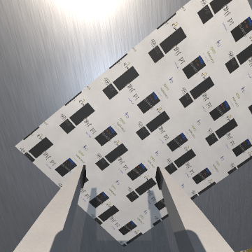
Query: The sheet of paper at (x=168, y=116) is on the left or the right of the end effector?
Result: Right
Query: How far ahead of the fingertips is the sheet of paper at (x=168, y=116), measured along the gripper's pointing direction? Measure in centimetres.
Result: 7.4 centimetres
